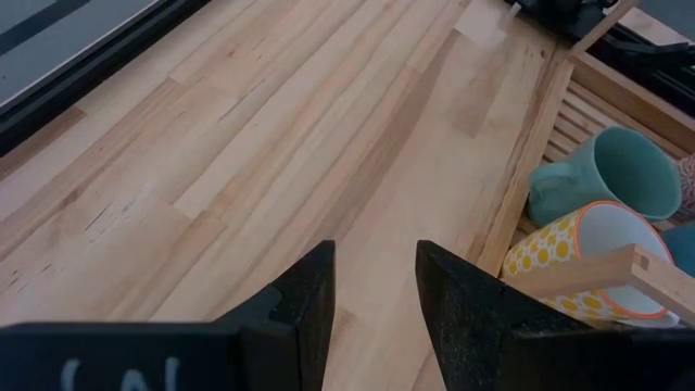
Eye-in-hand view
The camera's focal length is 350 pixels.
<question>To centre the mug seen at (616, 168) in a zoomed-in view, which direction should the view window pan, right or left? Answer in JSON.</question>
<answer>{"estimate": "right"}</answer>
<question>Which way should the mug slide to reach the nearer side edge of the photo, left or right? Answer in JSON.</question>
<answer>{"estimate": "right"}</answer>
